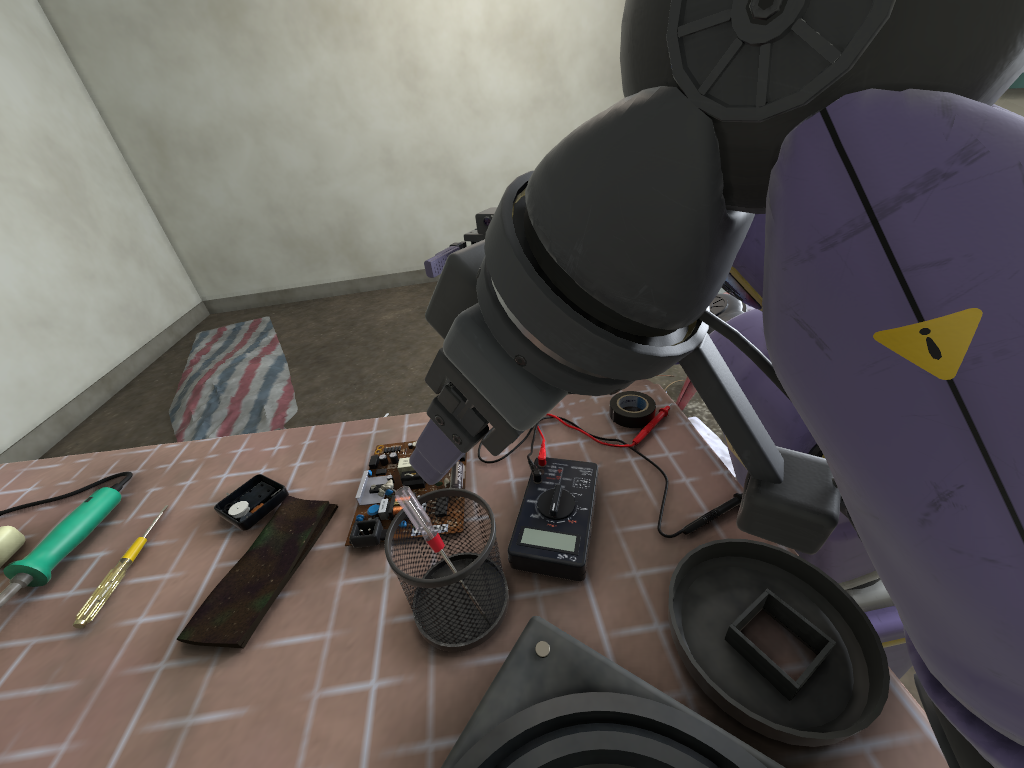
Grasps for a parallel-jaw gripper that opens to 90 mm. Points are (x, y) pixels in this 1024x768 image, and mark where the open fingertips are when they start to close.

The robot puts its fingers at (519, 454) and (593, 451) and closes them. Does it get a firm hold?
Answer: No

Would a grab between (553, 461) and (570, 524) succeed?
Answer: No

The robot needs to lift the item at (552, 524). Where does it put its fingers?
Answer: [[515, 503], [603, 514]]

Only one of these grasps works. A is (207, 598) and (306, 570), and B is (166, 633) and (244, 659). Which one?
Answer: A

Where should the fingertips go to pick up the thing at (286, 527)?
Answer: [[235, 559], [306, 569]]

